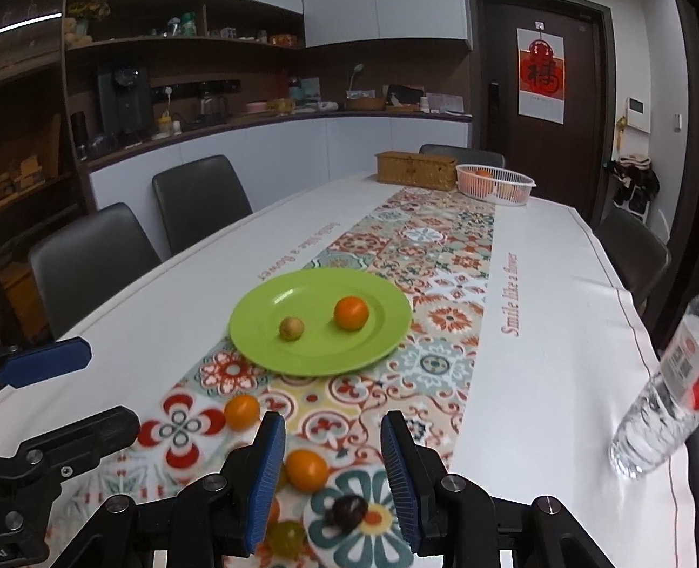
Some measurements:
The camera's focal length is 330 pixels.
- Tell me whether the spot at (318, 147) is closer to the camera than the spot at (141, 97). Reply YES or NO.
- NO
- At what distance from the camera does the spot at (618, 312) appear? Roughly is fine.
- 42 cm
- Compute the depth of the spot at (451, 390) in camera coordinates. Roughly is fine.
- 31 cm
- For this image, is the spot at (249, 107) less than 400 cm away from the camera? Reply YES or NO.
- YES
